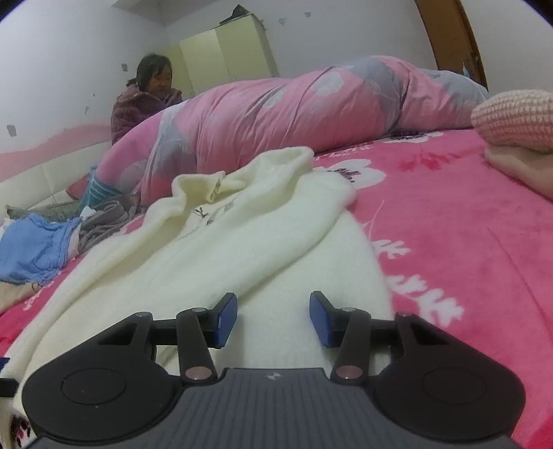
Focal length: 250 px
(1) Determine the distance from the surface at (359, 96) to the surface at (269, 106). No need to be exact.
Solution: 233 mm
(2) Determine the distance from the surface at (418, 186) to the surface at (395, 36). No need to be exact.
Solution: 2470 mm
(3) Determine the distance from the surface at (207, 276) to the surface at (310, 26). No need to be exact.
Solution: 2624 mm
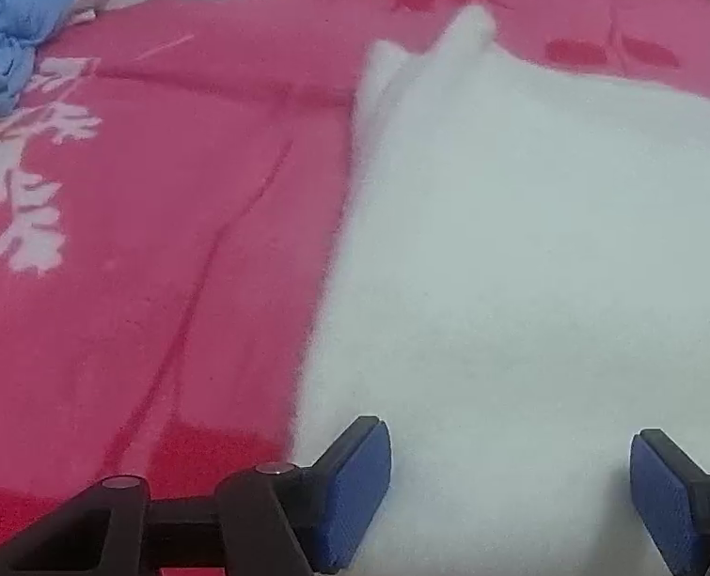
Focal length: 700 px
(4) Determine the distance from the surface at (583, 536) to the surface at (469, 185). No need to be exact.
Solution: 112 mm
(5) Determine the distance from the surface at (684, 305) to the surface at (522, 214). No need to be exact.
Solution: 54 mm
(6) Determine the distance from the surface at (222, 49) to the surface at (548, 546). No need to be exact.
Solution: 298 mm
